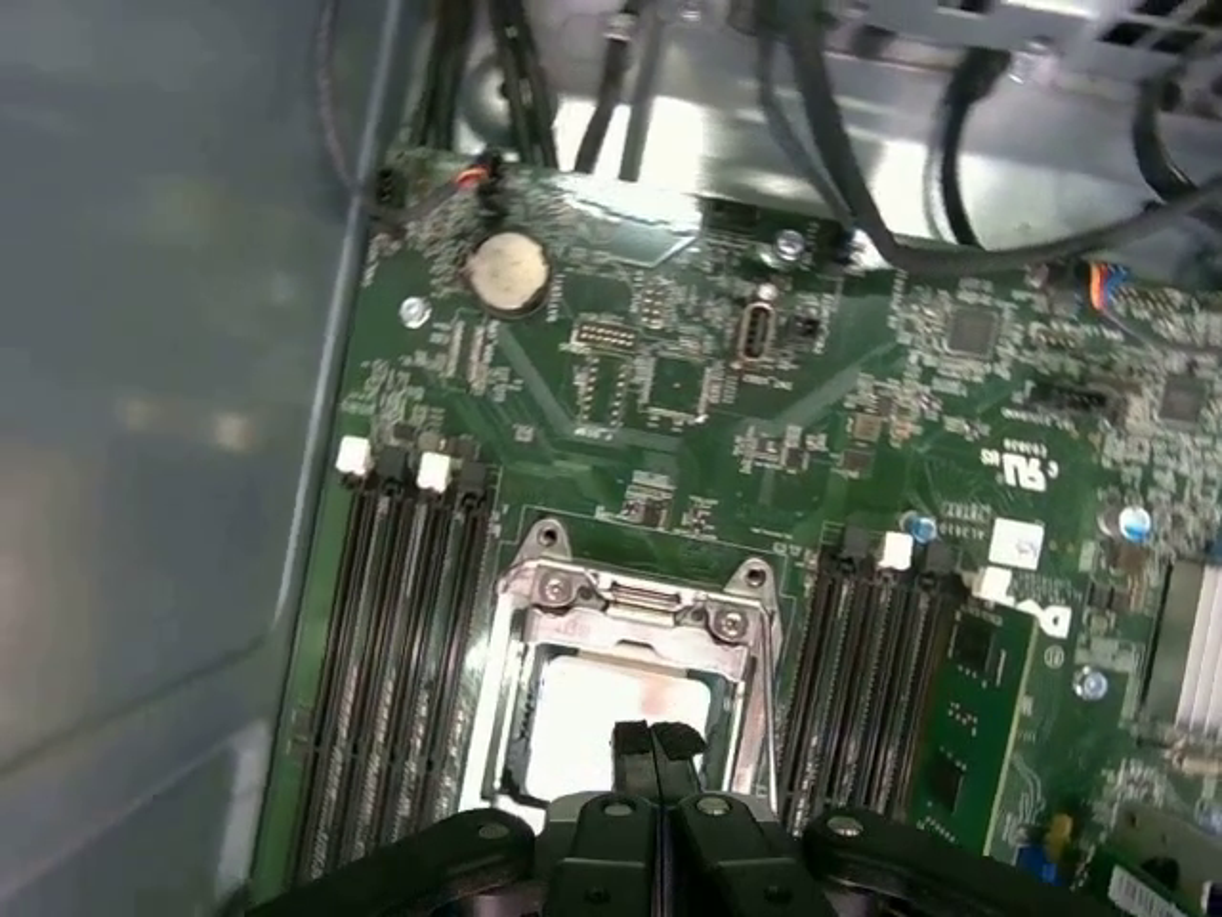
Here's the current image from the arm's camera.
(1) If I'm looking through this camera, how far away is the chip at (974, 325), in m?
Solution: About 0.199 m.
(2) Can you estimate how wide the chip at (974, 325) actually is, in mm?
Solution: Looks like 12 mm.
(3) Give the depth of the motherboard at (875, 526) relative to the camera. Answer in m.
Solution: About 0.200 m.
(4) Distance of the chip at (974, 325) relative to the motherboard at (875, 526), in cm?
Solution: They're about 5.9 cm apart.
